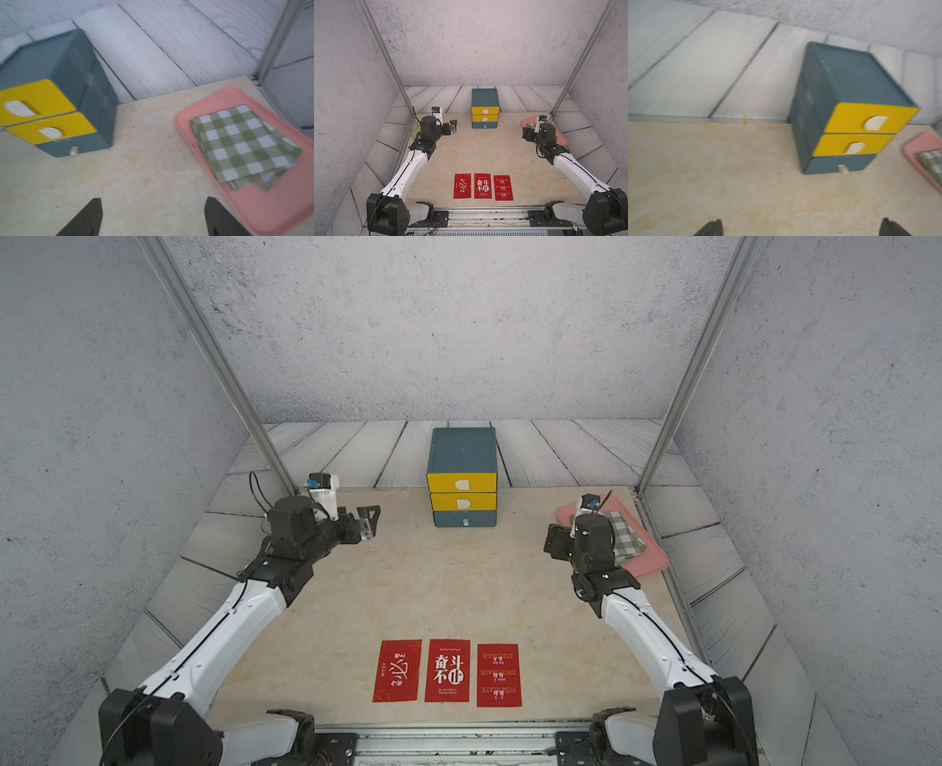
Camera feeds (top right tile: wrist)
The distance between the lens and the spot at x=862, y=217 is 39 cm.
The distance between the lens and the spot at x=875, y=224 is 38 cm.
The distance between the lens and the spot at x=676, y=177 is 37 cm.
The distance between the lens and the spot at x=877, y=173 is 48 cm.
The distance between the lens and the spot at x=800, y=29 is 40 cm.
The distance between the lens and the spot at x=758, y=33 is 38 cm.
